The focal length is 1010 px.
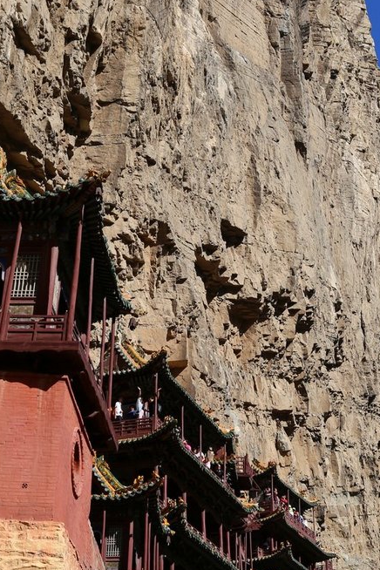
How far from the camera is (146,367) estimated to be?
26.7 meters

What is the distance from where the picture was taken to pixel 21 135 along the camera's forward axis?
27.2 m

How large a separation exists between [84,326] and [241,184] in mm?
25793

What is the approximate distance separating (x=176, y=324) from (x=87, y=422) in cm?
1892

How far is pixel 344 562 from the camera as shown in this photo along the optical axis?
4806 cm

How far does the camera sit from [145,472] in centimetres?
2608

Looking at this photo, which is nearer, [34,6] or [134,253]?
[34,6]

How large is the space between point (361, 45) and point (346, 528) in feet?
115

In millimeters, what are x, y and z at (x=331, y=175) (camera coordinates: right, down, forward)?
(7936, -6129, 56141)

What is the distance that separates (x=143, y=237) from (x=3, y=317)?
19.6 metres

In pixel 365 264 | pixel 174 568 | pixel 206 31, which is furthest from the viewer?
pixel 365 264

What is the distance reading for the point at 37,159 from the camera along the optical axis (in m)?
28.3

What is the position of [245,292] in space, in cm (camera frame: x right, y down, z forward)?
(226, 30, 4118)

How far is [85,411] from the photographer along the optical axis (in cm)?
1577

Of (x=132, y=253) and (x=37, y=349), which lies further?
(x=132, y=253)

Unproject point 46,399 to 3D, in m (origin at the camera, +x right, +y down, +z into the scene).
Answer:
(-1.96, 1.56, 14.07)

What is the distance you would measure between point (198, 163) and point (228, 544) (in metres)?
14.6

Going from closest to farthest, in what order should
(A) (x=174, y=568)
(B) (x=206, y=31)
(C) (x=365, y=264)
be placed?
(A) (x=174, y=568) → (B) (x=206, y=31) → (C) (x=365, y=264)

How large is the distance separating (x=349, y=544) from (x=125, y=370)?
1017 inches

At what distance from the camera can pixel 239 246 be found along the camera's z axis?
4142cm

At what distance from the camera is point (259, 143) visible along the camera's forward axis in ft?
147

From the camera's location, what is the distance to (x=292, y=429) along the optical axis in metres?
45.7

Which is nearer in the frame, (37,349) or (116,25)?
(37,349)
